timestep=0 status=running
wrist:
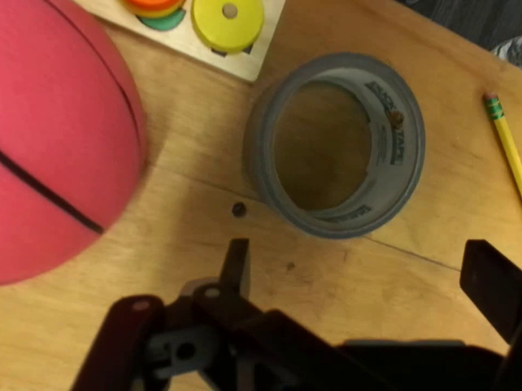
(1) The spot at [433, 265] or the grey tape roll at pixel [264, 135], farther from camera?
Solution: The spot at [433, 265].
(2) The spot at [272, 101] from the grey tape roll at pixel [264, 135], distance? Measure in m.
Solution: About 0.016 m.
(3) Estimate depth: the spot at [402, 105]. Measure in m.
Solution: About 0.202 m.
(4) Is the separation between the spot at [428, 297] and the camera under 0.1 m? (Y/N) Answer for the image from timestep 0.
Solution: N.
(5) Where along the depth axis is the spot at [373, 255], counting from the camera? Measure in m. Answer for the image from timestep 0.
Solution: About 0.261 m.
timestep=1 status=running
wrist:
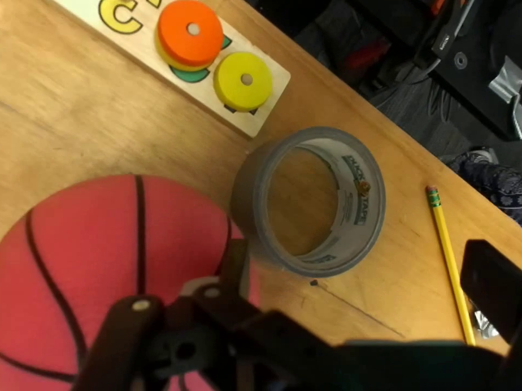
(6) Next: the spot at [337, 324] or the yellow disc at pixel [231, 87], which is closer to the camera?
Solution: The yellow disc at pixel [231, 87].
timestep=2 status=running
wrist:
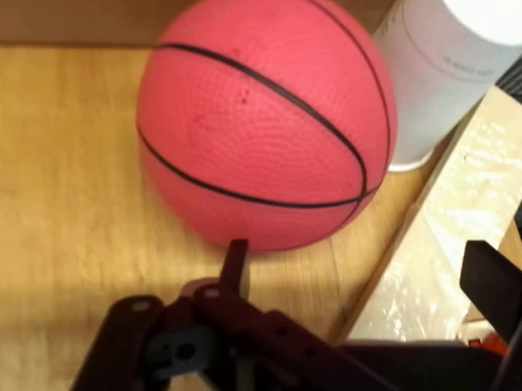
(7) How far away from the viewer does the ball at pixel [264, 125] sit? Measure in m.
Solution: About 0.143 m.
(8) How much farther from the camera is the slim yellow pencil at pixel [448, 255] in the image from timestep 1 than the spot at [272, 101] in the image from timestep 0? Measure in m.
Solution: 0.138 m.
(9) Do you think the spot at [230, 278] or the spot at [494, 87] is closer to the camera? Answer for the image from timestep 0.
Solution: The spot at [230, 278].
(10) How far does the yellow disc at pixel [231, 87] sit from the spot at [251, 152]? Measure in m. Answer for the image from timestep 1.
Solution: About 0.047 m.
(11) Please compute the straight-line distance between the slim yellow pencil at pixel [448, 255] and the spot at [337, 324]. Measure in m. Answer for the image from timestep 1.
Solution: About 0.113 m.
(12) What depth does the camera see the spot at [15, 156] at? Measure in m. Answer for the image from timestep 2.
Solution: About 0.223 m.
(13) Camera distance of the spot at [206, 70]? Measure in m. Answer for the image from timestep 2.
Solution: About 0.143 m.
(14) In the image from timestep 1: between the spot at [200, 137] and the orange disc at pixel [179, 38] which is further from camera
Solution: The spot at [200, 137].
